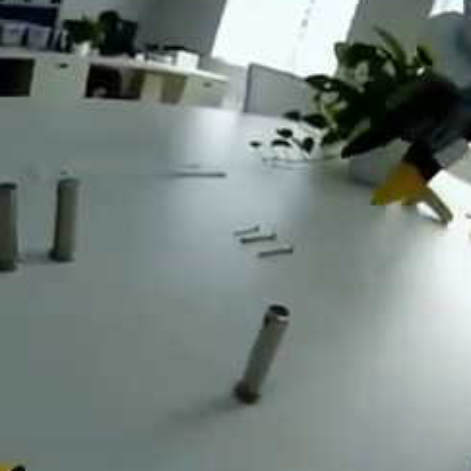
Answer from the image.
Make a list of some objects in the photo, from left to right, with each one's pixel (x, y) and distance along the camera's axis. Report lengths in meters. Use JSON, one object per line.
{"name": "white storage bin", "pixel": [12, 33], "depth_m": 3.340}
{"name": "white storage bin", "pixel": [37, 37], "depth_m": 3.550}
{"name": "metal cylinder", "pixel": [66, 188], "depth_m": 0.280}
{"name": "metal cylinder", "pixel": [264, 349], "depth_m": 0.225}
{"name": "green potted plant", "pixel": [369, 78], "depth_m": 0.783}

